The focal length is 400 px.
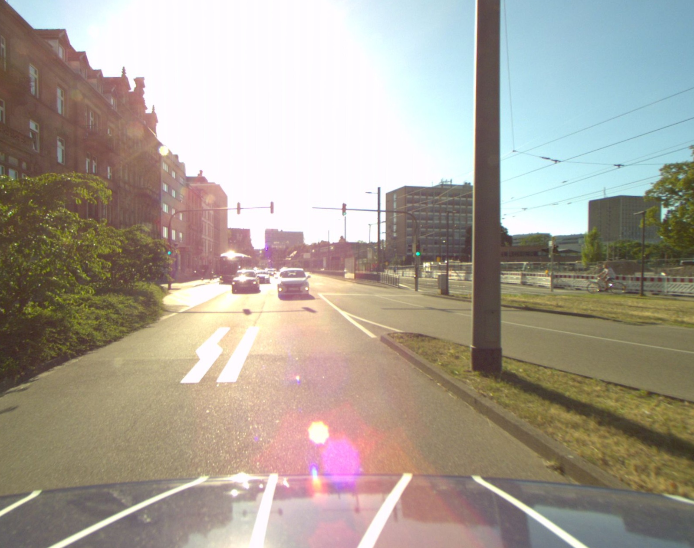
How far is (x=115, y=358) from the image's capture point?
6805 mm

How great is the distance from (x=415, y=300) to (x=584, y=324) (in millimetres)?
7248

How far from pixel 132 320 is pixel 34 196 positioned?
4265 millimetres

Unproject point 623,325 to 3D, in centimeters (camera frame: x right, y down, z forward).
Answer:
(733, 141, 1246)

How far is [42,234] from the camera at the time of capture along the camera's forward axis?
19.8 ft

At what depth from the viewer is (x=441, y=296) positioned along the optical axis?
21.2 meters

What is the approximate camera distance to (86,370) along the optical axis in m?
5.99

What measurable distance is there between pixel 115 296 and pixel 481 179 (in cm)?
1058

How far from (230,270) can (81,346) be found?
3574 centimetres

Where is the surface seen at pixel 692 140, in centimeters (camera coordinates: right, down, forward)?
(4845, -1923, 6803)

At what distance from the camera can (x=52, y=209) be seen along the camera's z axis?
6917mm

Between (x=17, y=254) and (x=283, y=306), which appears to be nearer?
(x=17, y=254)

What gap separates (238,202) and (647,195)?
247 ft

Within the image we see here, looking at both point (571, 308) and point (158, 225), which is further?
point (158, 225)

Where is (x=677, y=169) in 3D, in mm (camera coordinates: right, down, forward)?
(49985, -16253, 72803)

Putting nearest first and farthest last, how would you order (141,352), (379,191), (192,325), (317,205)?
(141,352) < (192,325) < (317,205) < (379,191)

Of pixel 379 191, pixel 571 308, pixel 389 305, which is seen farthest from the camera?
pixel 379 191

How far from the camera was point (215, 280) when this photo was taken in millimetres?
40566

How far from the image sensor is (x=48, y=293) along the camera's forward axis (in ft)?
18.1

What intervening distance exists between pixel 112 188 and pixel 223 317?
78.9 feet

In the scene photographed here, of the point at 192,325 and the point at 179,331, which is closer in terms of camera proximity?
the point at 179,331

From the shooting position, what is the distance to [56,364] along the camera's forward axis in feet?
19.1

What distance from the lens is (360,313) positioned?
12937mm
